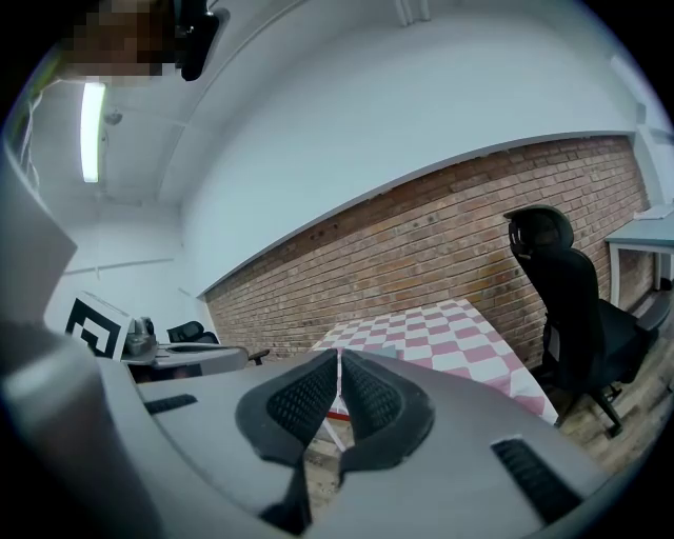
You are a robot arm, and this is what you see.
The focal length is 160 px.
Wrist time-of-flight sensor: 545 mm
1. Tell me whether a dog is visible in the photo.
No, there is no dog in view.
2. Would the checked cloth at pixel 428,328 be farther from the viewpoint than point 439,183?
No.
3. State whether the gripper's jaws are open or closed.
Closed, or very nearly so.
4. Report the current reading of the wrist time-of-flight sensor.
545 mm
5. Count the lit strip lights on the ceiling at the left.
Just one.
